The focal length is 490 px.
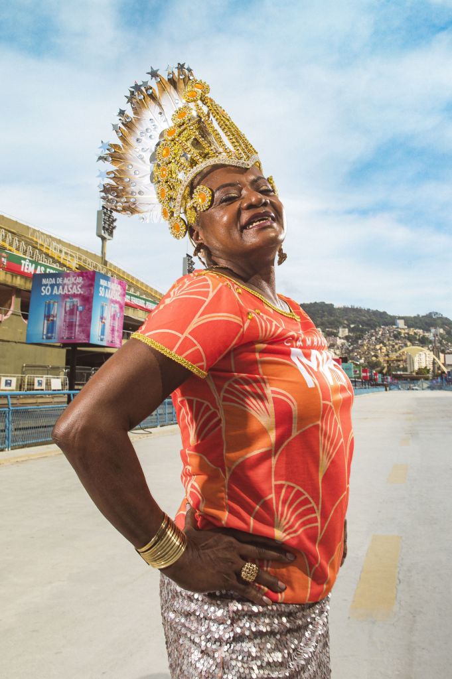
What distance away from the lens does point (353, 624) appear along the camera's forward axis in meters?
2.79

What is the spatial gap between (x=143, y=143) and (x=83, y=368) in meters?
28.7

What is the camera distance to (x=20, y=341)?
86.1ft

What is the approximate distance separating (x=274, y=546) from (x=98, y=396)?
55 cm

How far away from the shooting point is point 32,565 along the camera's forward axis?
147 inches

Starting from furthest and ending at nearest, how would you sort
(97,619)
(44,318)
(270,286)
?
(44,318) > (97,619) > (270,286)

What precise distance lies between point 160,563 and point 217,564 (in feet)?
0.42

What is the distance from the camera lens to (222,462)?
1149mm

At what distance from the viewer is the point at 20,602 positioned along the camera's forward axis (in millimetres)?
3141

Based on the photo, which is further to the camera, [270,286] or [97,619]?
[97,619]

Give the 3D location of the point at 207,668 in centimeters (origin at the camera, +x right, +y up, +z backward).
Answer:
(-4, -74, -111)

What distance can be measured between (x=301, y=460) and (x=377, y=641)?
2.05 m

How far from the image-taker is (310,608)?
122 cm

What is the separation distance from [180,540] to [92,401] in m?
0.38

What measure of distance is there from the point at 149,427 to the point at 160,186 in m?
13.7

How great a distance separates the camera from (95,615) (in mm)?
2930

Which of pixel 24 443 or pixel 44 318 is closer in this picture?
pixel 24 443

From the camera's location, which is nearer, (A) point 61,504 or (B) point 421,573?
(B) point 421,573

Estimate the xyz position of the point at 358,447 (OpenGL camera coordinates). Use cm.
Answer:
(266, -216, -983)

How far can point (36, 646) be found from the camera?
2.60m

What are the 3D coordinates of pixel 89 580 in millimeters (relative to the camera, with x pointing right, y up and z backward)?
(-965, -1700, -3457)

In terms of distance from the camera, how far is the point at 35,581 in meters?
3.45

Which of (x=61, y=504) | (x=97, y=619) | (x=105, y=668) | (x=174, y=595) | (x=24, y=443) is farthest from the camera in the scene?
(x=24, y=443)
